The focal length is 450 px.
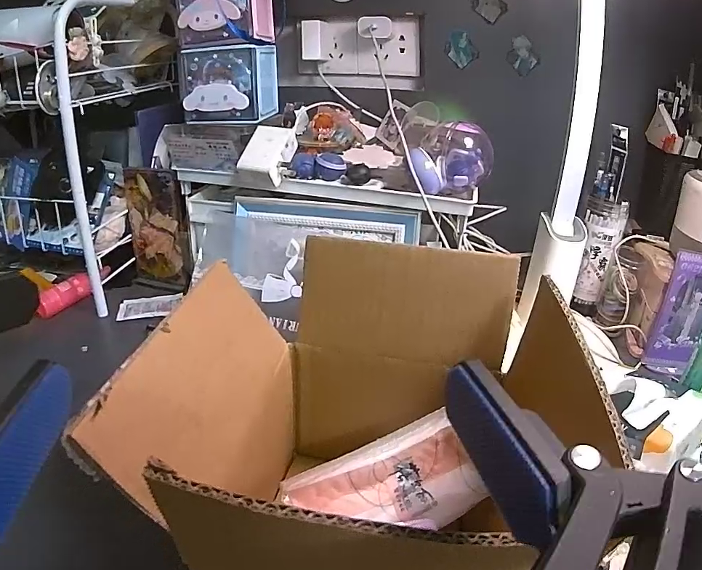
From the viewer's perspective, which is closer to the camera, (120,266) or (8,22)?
(8,22)

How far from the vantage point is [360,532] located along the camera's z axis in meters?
0.099

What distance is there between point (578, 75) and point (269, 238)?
1.115 feet

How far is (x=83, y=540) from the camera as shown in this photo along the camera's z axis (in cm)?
23.0

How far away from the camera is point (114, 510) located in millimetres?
259

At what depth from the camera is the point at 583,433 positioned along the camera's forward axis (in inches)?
5.80

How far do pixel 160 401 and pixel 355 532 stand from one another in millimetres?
109

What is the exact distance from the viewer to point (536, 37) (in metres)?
0.462

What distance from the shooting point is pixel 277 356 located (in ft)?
0.888

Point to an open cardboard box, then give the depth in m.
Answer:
(355, 534), 0.100 m

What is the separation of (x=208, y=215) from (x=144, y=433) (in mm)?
354

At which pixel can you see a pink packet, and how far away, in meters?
(377, 475), 0.228 meters

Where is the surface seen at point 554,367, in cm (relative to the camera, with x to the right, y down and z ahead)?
(9.6, 4.0, 19.0)

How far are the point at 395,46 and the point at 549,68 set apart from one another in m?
0.206

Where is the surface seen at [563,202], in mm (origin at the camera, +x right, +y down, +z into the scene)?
(219, -75, 411)

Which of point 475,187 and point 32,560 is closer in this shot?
point 32,560

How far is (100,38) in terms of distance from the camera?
0.387 m

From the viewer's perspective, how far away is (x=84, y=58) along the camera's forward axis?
0.362 meters

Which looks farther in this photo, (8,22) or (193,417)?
(8,22)
